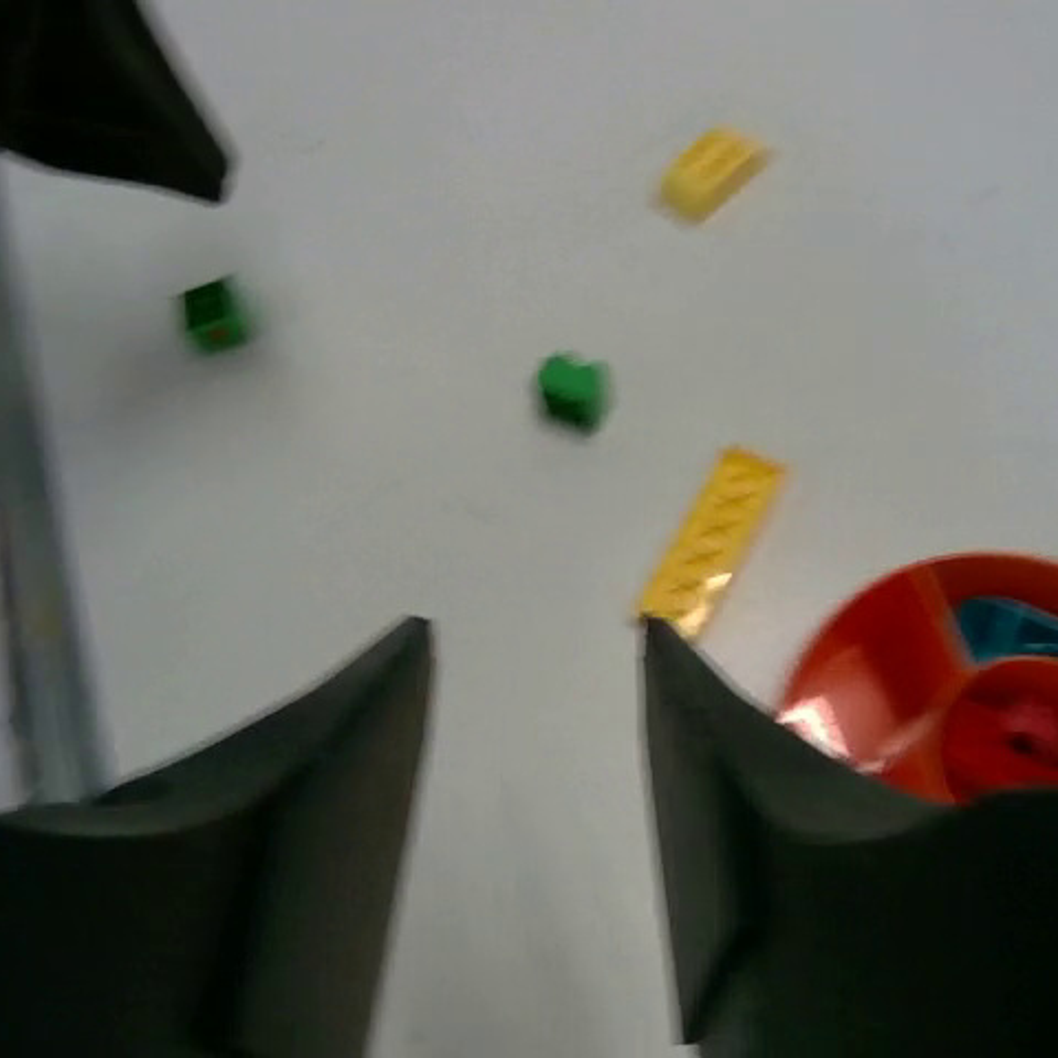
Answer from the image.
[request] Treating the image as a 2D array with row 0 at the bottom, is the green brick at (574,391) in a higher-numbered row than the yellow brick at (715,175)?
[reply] no
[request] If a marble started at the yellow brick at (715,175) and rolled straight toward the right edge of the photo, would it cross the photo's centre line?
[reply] no
